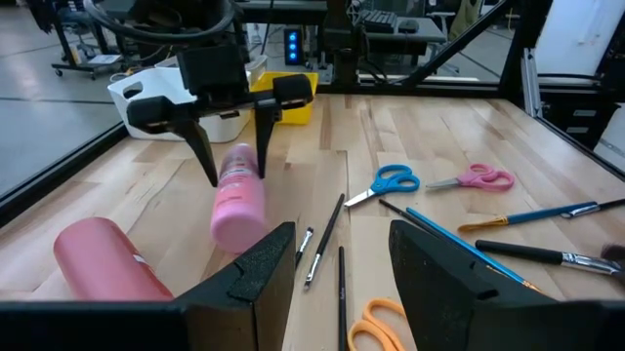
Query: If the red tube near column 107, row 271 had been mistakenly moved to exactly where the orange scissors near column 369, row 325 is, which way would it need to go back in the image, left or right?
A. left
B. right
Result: A.
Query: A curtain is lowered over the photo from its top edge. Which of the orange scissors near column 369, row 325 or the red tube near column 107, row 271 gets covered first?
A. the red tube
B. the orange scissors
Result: A.
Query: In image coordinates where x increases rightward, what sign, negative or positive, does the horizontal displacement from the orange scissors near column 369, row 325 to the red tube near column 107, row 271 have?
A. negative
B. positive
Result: A.
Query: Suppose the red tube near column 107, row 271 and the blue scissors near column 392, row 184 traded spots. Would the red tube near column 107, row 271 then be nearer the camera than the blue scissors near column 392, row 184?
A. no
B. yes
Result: A.
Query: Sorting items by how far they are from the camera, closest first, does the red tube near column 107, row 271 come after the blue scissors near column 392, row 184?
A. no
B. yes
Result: A.
